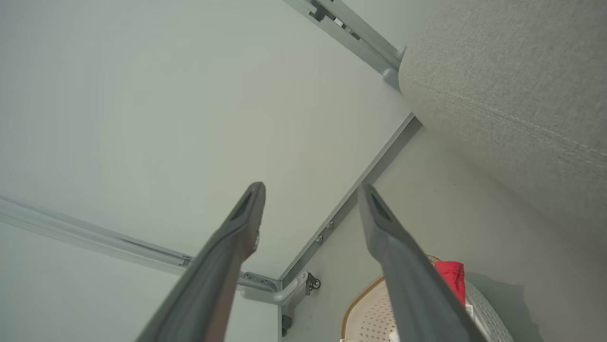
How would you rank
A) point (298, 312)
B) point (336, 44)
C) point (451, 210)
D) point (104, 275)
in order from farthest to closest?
point (298, 312)
point (104, 275)
point (336, 44)
point (451, 210)

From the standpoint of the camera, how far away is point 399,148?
0.841m

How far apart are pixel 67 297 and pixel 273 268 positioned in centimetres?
68.3

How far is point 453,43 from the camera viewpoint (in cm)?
29.1

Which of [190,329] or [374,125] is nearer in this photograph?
[190,329]

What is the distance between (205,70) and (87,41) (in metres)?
0.305

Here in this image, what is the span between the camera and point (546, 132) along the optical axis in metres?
0.179

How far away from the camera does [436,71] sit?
316 mm

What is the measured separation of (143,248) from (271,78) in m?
0.792

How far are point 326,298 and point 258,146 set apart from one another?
598mm

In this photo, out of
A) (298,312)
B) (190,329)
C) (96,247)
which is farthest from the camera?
(298,312)

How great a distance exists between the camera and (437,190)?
0.628m

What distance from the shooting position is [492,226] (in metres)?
0.471

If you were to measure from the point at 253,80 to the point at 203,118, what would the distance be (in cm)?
19.4

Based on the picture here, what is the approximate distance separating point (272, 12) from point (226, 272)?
68.6 centimetres

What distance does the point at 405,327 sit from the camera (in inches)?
2.51

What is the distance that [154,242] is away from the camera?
899 mm

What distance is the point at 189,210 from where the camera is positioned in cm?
84.8

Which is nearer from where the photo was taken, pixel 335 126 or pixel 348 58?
pixel 348 58

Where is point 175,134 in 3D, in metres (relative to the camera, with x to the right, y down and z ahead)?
(-0.396, -0.110, 0.715)

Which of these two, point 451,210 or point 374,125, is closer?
point 451,210

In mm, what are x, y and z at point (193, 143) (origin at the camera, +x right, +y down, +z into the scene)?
(-347, -85, 734)

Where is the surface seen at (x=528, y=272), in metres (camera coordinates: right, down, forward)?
(0.397, 0.180, 0.390)
